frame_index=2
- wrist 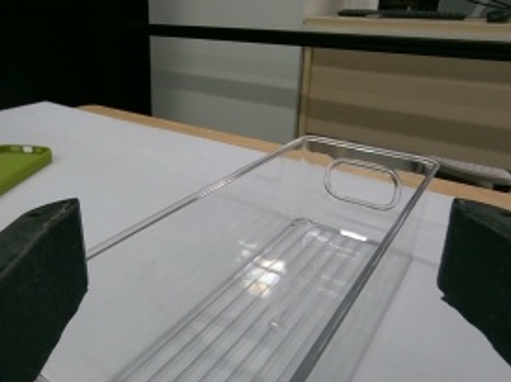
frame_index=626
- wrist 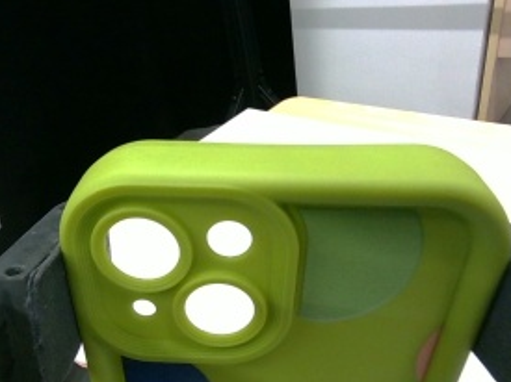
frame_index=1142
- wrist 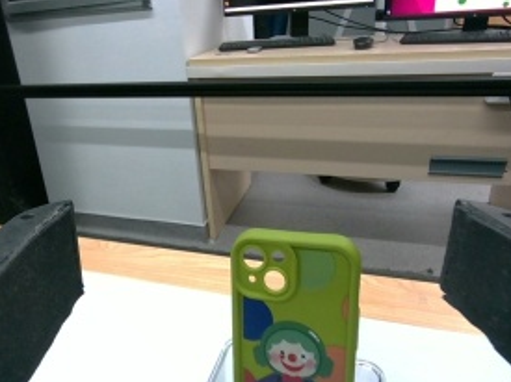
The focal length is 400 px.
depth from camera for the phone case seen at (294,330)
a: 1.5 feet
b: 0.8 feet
b: 0.8 feet
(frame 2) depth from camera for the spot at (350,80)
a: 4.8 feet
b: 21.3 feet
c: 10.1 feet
a: 4.8 feet
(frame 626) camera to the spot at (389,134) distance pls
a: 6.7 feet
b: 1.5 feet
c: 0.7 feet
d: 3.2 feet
b: 1.5 feet
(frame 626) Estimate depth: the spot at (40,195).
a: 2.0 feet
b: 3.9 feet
b: 3.9 feet
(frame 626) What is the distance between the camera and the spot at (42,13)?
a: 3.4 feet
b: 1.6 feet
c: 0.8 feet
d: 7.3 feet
a: 3.4 feet
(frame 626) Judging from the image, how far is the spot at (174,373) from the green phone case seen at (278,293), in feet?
0.1 feet
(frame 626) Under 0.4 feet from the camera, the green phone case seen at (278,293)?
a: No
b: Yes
b: Yes
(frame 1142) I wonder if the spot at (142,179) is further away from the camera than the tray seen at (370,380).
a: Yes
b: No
a: Yes
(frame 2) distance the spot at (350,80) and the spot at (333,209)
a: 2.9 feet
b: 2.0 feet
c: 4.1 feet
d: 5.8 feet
c: 4.1 feet
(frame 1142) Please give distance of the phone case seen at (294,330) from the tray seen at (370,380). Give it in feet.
0.2 feet
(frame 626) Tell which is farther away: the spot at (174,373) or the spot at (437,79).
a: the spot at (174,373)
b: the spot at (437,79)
b: the spot at (437,79)
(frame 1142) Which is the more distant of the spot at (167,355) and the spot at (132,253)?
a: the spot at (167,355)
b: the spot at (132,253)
b: the spot at (132,253)
